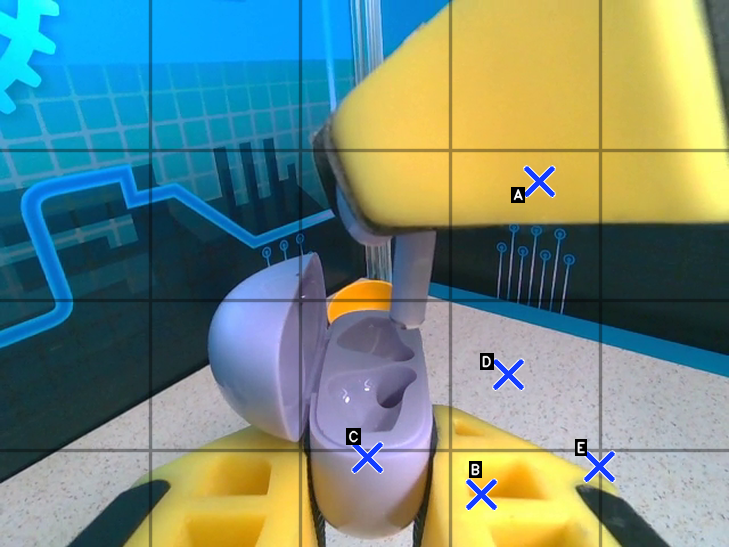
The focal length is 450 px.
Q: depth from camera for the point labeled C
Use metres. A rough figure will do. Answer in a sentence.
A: The depth is 0.07 meters.
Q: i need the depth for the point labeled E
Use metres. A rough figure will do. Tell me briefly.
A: Looks like 0.44 meters.
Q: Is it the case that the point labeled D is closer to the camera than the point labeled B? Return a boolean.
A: false
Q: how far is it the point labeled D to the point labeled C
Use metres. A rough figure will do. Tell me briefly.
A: roughly 0.56 meters
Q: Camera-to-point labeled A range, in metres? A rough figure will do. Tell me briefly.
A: Somewhere near 0.04 meters.
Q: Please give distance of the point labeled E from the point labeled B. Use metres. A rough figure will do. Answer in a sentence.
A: I get 0.45 meters.
